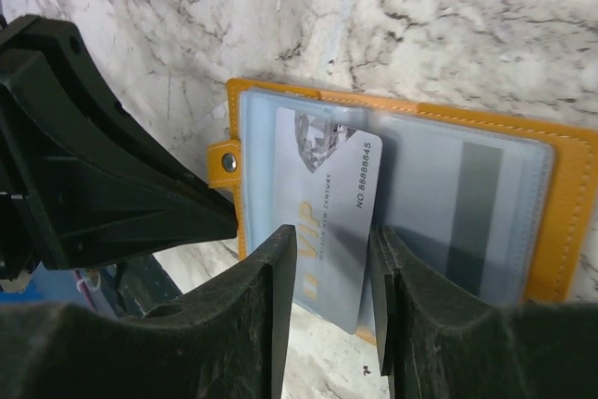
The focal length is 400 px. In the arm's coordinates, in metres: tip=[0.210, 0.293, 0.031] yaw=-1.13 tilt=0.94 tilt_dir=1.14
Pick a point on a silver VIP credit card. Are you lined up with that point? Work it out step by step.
Silver VIP credit card: pixel (332, 191)
Where the gripper would land if lowered vertically: (349, 227)
Offset right in the image ≈ -0.008 m
Offset up in the image ≈ 0.013 m
Image right, in the arm's axes = (cos(yaw), sin(yaw)) = (cos(-1.13), sin(-1.13)) = (0.427, -0.904)
Image up, in the arm's axes = (-sin(yaw), cos(yaw)) = (0.904, 0.427)
Move = offset right * image right + offset up * image up = -0.008 * (0.427, -0.904) + 0.013 * (0.904, 0.427) = (0.008, 0.013) m
New position = tip + move = (0.210, 0.293) + (0.008, 0.013) = (0.218, 0.306) m
Length of the move = sqrt(0.008^2 + 0.013^2) = 0.015 m
Lined up (within 0.02 m)? 0.015 < 0.02, so yes
